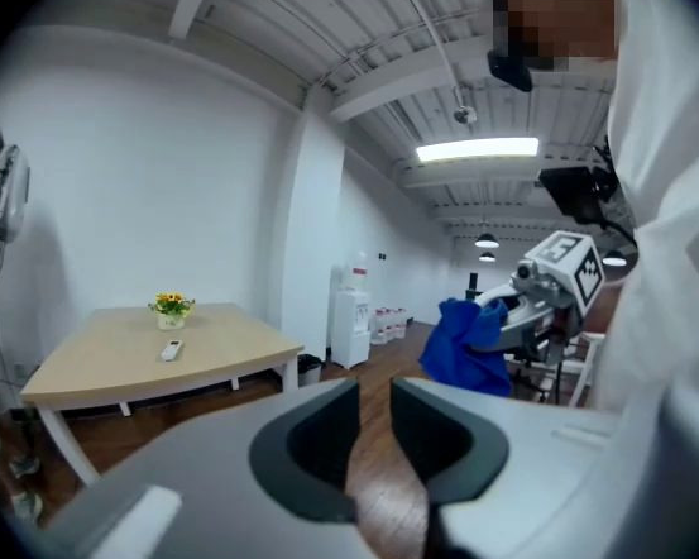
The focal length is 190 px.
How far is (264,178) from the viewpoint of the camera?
1445 mm

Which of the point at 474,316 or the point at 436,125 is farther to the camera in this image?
the point at 436,125

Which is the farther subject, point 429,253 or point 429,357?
point 429,253

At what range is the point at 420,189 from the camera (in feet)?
11.313

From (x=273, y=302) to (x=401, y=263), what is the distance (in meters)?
2.310

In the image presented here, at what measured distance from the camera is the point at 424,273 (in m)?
3.930

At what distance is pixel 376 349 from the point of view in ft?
7.753

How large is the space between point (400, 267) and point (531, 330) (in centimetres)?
310.1

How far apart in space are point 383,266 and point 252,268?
1.858m

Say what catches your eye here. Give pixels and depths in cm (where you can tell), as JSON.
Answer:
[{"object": "remote control", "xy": [172, 349]}, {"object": "cloth", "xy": [467, 343], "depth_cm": 17.7}, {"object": "water dispenser", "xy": [350, 319]}]

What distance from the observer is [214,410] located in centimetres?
100.9

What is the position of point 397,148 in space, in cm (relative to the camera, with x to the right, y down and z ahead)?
(66.6, -188.9, 239.1)

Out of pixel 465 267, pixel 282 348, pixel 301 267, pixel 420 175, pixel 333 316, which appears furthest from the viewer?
pixel 465 267

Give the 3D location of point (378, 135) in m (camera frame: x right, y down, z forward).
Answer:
(0.365, -1.927, 2.199)

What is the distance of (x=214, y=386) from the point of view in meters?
1.223

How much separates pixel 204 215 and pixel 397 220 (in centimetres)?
262.6

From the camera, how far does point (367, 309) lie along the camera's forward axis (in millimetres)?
1992

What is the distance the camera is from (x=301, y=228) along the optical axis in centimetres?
151.1
